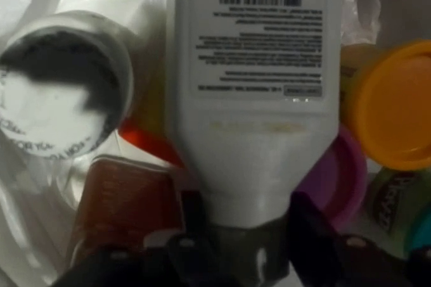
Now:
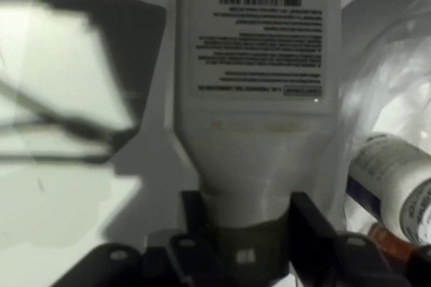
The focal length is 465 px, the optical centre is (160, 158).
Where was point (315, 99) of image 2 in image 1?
moved
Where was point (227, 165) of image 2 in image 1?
moved
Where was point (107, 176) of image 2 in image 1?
out of view
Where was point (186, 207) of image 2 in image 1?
on the gripper
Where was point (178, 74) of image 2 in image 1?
moved
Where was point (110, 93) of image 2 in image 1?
out of view
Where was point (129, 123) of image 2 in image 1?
out of view
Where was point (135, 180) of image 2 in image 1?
out of view
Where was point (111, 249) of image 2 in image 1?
on the gripper
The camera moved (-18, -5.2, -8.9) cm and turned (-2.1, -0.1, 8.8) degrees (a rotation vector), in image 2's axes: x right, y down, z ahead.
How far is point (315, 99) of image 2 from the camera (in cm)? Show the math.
Match in image 1: it moved, so can't triangulate
Depth ≈ 14.7 cm
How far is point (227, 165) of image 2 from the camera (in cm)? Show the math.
Match in image 1: it moved, so can't triangulate
Depth ≈ 14.9 cm
